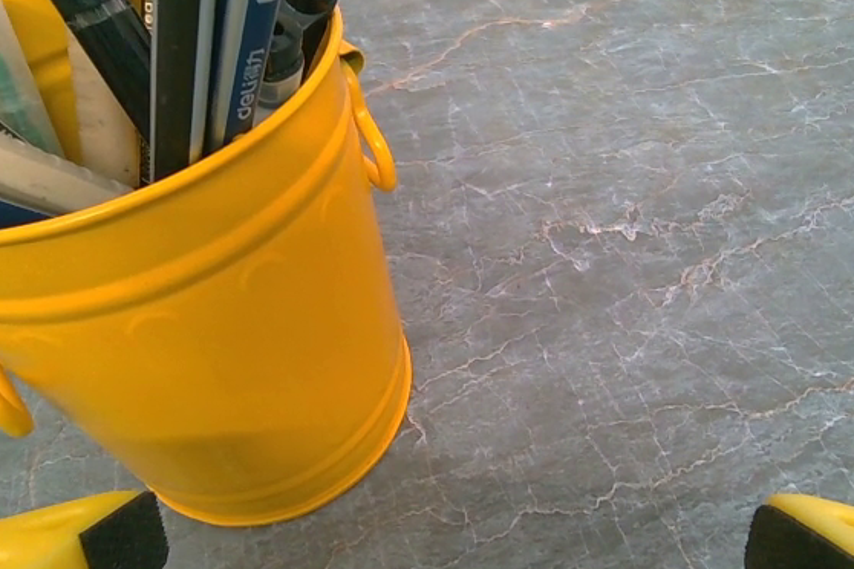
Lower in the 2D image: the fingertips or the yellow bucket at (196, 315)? the fingertips
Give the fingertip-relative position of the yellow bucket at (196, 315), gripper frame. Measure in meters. left 0.045 meters, up 0.024 meters, forward 0.023 meters
